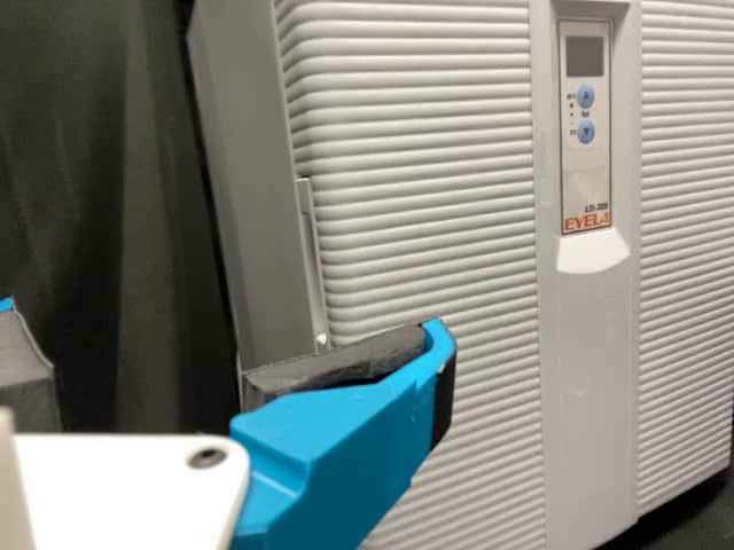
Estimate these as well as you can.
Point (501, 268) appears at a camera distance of 27.4 cm.
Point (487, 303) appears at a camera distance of 27.4 cm.
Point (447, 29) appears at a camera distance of 24.3 cm.
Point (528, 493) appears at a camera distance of 30.3 cm.
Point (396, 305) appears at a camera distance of 25.4 cm.
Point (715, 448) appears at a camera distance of 37.7 cm.
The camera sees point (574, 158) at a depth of 28.4 cm.
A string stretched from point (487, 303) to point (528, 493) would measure 12.0 cm.
